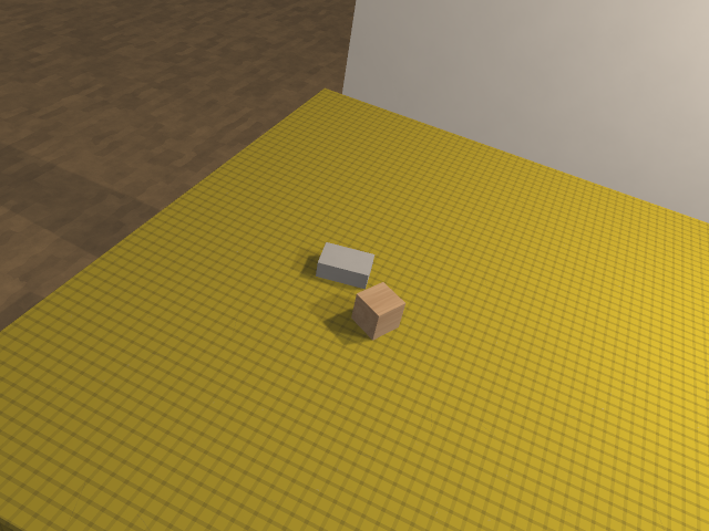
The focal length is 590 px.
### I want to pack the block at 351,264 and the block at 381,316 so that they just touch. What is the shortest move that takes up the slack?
Around 2.6 centimeters.

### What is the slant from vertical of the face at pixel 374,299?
Around 90 degrees.

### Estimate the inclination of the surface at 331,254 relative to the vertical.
Around 90 degrees.

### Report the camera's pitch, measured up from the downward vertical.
Around 49 degrees.

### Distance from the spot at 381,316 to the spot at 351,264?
Around 8.8 centimeters.

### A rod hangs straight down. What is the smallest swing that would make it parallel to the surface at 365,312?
Around 1 degree.

